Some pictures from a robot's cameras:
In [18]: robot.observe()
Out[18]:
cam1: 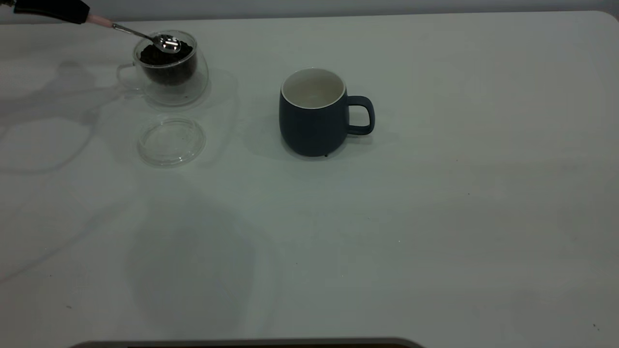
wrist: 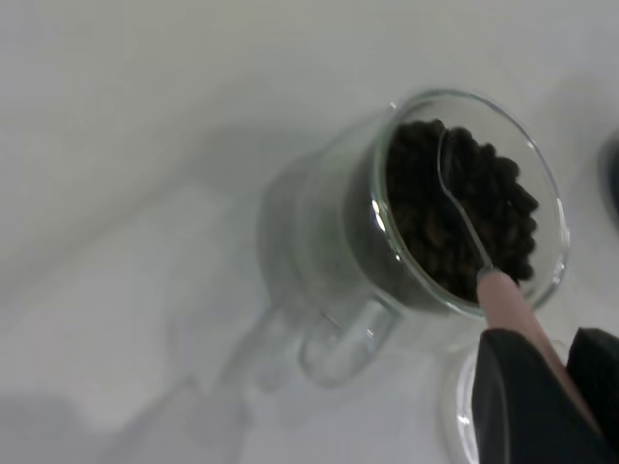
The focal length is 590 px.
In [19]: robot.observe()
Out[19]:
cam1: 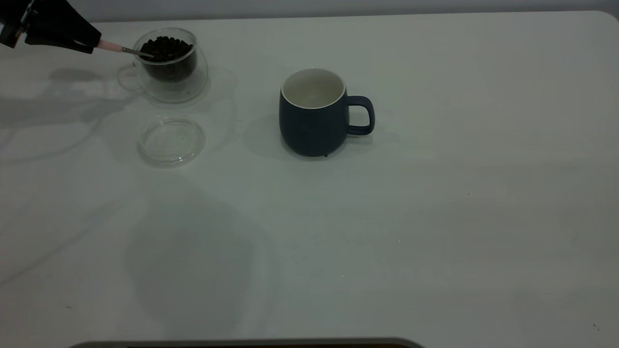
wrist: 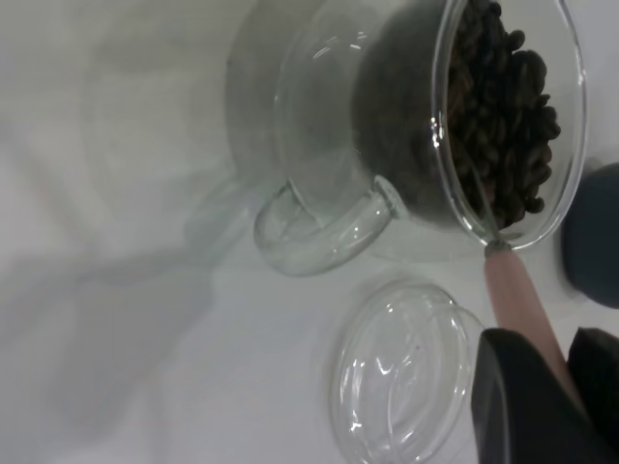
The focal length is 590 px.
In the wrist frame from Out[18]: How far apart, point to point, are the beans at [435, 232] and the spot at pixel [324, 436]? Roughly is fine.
0.10 metres
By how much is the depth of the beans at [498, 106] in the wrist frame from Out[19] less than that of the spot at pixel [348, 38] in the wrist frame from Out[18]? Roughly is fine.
0.14 metres
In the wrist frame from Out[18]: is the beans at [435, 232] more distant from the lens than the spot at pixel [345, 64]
no
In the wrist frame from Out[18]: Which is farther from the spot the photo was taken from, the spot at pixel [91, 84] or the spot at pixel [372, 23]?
the spot at pixel [372, 23]
